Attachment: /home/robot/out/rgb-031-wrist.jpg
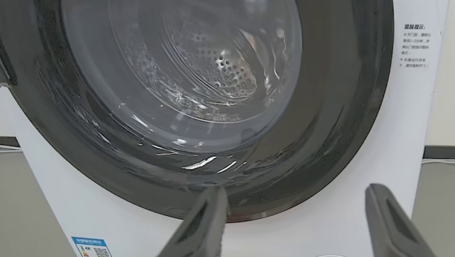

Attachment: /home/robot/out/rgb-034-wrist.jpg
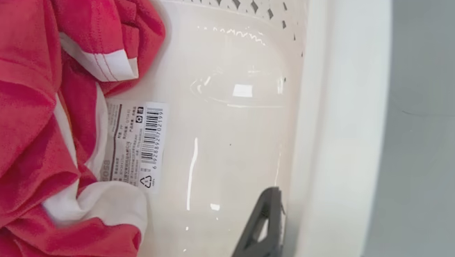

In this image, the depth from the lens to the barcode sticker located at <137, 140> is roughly twenty-two centimetres.
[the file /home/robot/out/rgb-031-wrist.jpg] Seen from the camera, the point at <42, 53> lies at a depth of forty-eight centimetres.
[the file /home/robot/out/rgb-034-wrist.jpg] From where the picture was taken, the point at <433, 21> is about nineteen centimetres away.
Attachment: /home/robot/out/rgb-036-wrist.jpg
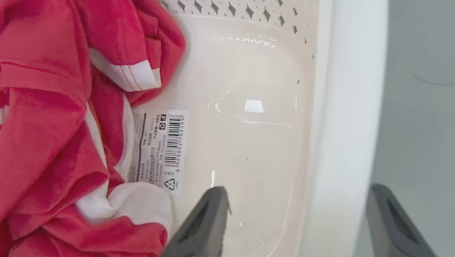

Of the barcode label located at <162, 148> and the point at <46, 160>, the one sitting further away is the barcode label located at <162, 148>.
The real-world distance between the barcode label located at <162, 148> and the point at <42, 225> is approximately seven centimetres.
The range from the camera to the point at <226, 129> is twenty-two centimetres.
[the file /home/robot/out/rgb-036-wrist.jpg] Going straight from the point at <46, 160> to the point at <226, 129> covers ten centimetres.
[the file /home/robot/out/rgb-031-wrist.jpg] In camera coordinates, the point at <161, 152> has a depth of fifty-one centimetres.
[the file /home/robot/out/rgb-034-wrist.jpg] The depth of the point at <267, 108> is twenty centimetres.
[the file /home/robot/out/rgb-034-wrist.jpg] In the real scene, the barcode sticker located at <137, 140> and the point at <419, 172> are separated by seventeen centimetres, point to point.
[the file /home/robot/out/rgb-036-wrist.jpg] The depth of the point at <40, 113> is eighteen centimetres.
